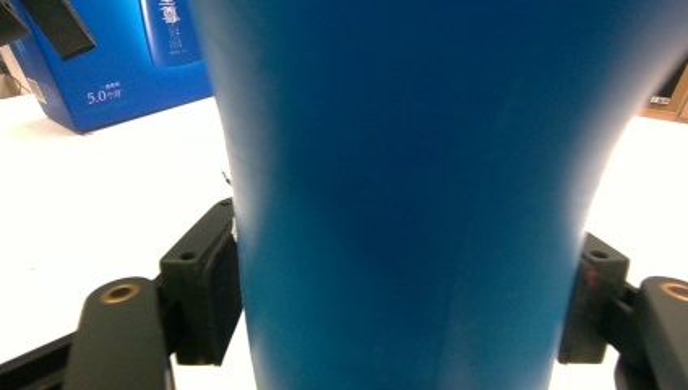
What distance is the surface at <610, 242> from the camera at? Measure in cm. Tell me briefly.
The depth of the surface at <610, 242> is 19.9 cm.
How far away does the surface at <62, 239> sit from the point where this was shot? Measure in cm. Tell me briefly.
Relative to the camera, the surface at <62, 239> sits at a depth of 21.2 cm.
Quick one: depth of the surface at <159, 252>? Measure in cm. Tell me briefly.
The distance between the lens and the surface at <159, 252> is 20.0 cm.
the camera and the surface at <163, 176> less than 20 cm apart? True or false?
False
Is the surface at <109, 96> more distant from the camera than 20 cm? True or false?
True
